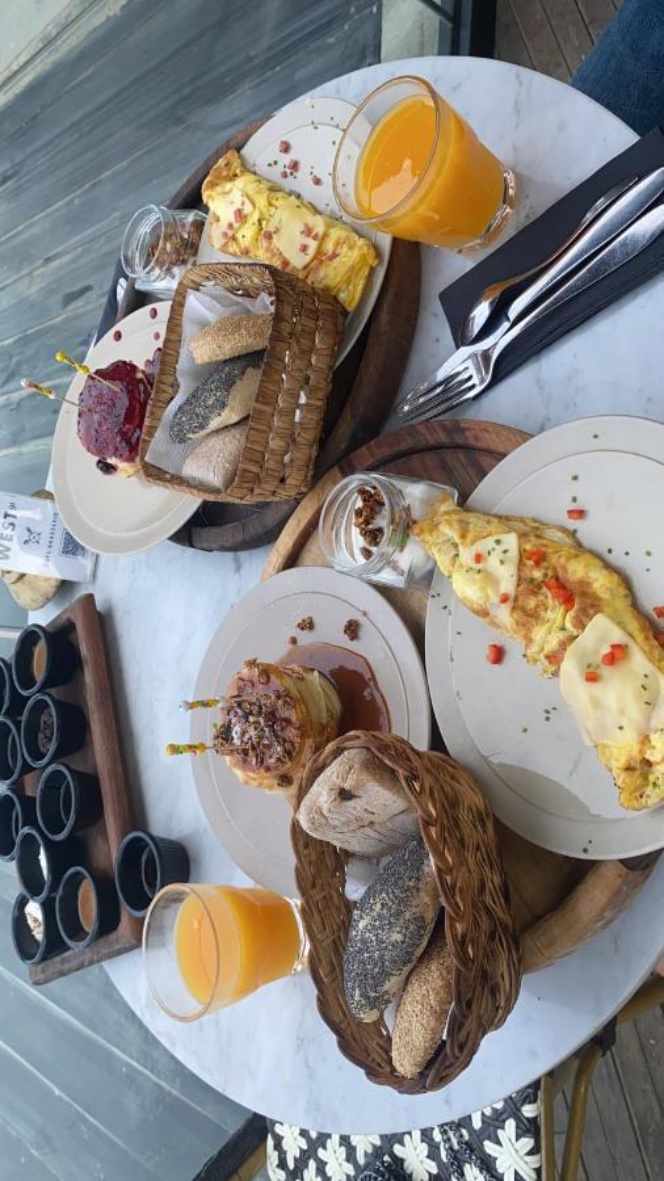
Looking at this photo, what's the depth of the woven bread basket located at 459,900, in inches?

It's about 24.7 in away.

Looking at this photo, what's the depth of the white round plate located at 269,641, in inches?

It's about 33.7 in away.

Looking at this photo, what's the depth of the rectangular woven basket located at 277,383, in inches?

It's about 30.1 in away.

Looking at this photo, what's the depth of the poppy seed bread roll located at 390,931, in inches?

It's about 26.1 in away.

Looking at this photo, what's the depth of the wooden tray located at 347,395, in inches?

It's about 32.9 in away.

Looking at this photo, what's the depth of the glass of orange juice located at 420,169, in inches?

It's about 29.8 in away.

How far is the glass of orange juice located at 420,169 to the poppy seed bread roll located at 390,931, in inches?

Just about 17.4 in.

how much behind pixel 641,179 is pixel 390,339
[inches]

4.9 in, approximately.

